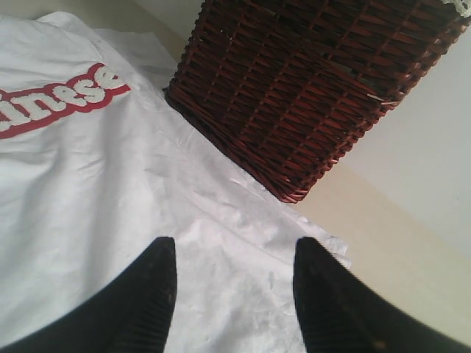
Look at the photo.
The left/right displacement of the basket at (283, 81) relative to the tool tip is 68 mm right.
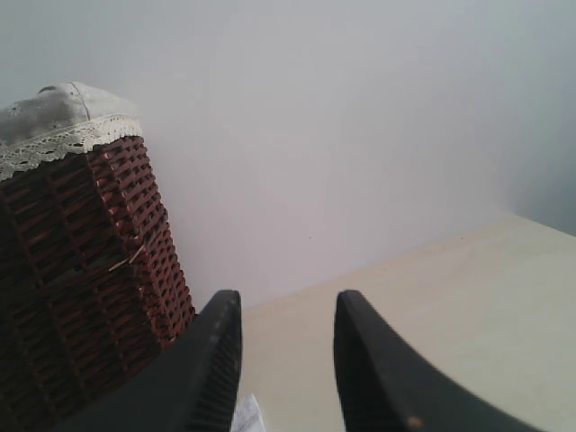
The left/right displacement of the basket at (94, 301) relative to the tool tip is 182 mm left.
